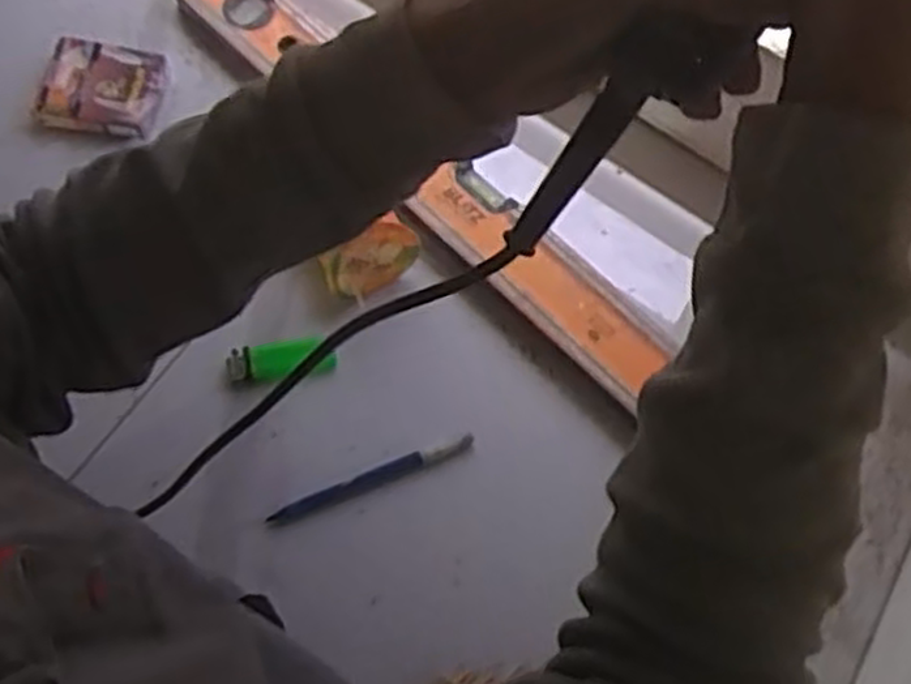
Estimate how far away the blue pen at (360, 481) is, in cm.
65.7
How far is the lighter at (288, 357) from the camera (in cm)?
68.3
